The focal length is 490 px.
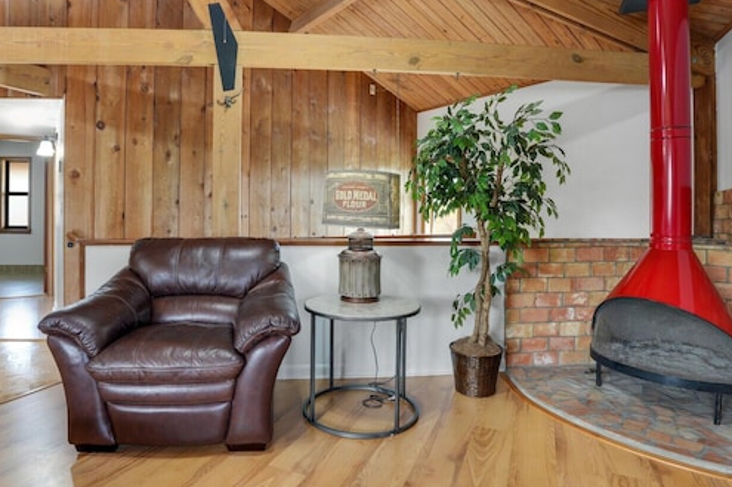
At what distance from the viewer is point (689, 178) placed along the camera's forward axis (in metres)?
2.50

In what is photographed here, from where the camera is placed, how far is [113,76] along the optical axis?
4249mm

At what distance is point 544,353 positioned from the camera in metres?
3.36

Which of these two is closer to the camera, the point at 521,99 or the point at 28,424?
the point at 28,424

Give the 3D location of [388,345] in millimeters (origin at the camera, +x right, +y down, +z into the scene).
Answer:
(137, 662, 3236)

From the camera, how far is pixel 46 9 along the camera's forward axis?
403 centimetres

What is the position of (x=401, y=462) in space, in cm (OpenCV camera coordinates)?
(15, 93, 215)

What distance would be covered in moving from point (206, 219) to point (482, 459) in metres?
3.30

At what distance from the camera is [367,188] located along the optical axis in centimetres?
240

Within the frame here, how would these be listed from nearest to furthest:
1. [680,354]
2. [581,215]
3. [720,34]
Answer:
[680,354] < [720,34] < [581,215]

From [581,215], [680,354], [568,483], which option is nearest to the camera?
[568,483]

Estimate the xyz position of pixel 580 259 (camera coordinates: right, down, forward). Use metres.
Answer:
(1.40, 0.10, 3.32)

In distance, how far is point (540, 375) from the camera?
3.21 metres

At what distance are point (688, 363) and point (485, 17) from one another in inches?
101

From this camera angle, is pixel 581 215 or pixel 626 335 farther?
pixel 581 215

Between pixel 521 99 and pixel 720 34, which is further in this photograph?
pixel 521 99

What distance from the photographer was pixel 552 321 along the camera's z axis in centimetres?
335

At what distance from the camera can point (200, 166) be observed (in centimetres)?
452

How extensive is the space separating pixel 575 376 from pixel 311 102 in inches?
134

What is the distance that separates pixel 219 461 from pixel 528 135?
2203mm

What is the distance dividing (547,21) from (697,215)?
5.40ft

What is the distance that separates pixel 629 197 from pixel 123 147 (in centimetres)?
424

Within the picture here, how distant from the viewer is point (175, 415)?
6.81ft
